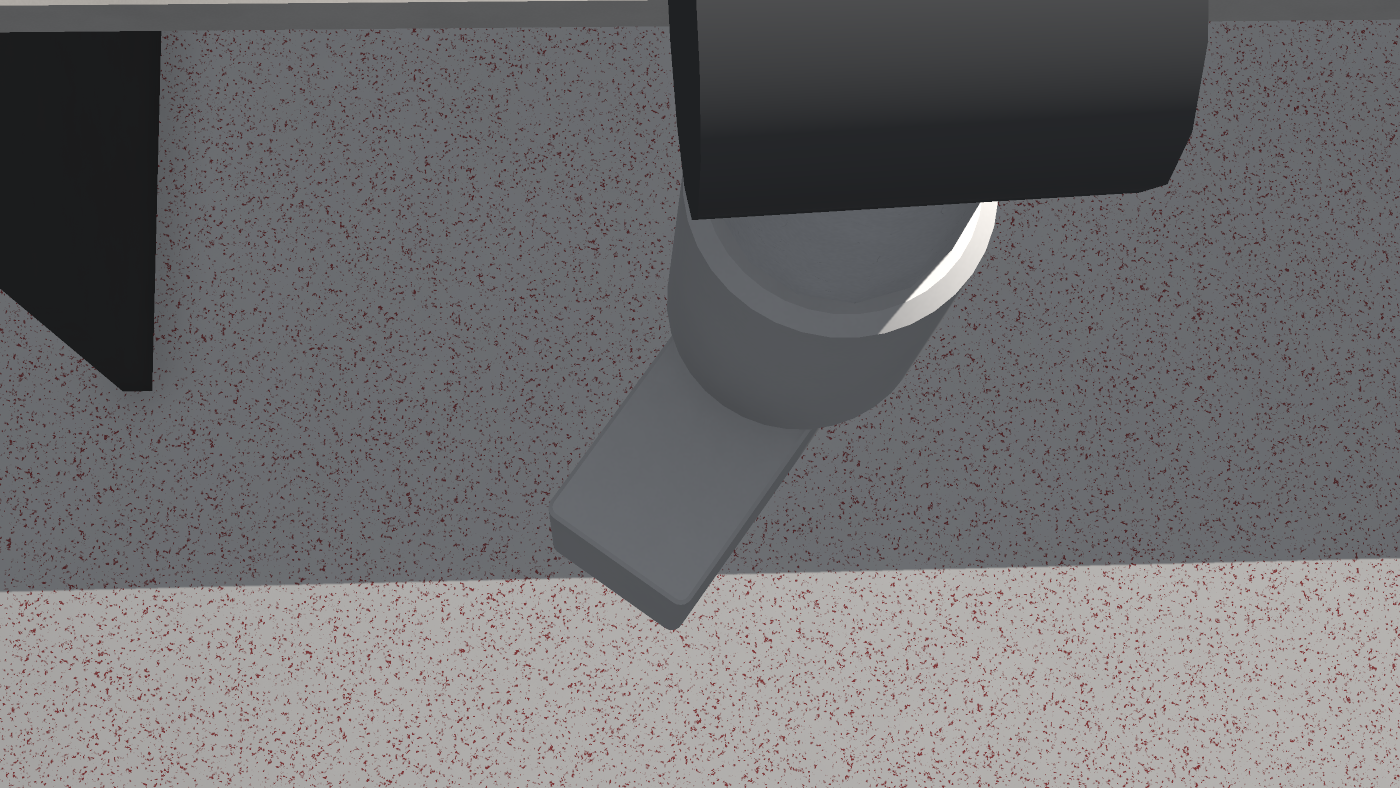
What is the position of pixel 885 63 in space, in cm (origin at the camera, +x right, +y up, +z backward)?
(2.1, 3.7, -22.2)

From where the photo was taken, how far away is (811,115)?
0.226 meters

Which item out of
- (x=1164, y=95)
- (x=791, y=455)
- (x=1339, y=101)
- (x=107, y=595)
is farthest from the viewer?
(x=1339, y=101)

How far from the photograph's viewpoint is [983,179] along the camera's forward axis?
9.36 inches

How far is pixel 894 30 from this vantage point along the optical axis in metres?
0.221

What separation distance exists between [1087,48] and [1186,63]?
12 mm

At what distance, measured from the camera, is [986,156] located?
0.233 m

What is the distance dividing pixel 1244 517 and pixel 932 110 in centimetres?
122.1

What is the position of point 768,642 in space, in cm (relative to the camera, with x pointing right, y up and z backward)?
(4.7, -17.0, -135.5)

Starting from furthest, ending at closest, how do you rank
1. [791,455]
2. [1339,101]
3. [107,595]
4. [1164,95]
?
[1339,101]
[107,595]
[791,455]
[1164,95]

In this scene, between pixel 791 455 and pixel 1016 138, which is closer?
pixel 1016 138

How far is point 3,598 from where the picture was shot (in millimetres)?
1336

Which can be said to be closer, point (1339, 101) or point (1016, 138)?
point (1016, 138)

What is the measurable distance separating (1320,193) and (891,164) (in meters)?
1.286

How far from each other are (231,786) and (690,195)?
1.149m

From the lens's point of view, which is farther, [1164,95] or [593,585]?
[593,585]

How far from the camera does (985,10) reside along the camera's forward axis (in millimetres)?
221

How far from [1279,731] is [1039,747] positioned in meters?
0.167

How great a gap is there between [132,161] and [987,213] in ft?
3.608

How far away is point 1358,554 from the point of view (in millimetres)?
1388

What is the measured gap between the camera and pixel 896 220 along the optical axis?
0.269 meters

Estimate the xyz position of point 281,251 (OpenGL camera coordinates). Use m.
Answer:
(-0.295, 0.100, -1.392)

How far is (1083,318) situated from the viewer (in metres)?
1.412
